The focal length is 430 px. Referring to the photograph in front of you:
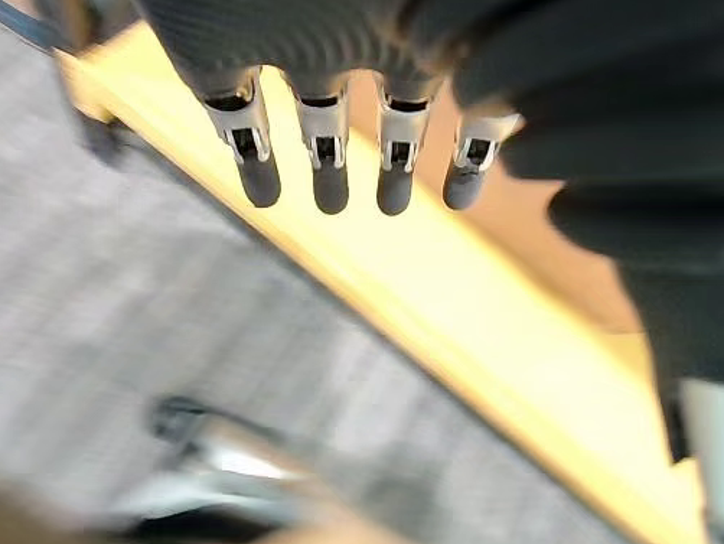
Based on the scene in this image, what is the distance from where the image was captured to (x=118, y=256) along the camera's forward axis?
56.1cm

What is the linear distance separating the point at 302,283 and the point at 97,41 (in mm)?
351

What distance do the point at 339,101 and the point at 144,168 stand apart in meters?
0.565

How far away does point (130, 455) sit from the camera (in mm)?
515

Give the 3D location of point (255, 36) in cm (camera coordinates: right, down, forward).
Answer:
(-1.9, -4.1, 7.9)

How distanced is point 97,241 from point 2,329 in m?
0.138

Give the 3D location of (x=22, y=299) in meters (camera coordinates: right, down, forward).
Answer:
(-0.392, 0.032, 0.517)

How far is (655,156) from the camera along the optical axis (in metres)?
0.064

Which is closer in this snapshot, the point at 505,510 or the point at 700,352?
the point at 700,352

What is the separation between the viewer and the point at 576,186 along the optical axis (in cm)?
8.3

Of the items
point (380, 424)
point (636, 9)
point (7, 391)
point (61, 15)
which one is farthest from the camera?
point (380, 424)

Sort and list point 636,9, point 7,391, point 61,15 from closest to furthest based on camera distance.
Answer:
point 636,9, point 61,15, point 7,391

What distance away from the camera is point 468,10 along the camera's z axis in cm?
6.0

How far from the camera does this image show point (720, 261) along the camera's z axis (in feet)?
0.226

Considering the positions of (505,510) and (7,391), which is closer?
(7,391)

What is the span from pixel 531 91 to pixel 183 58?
0.212 ft

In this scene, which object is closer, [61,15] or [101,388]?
[61,15]

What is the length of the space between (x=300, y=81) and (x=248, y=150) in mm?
48

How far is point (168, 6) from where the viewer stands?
0.074 m

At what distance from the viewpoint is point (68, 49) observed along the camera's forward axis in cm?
42.7

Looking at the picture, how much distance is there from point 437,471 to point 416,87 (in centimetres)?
63.9

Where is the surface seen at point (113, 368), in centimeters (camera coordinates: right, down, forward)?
(-29.6, 11.6, 53.0)

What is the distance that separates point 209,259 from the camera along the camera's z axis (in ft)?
1.953
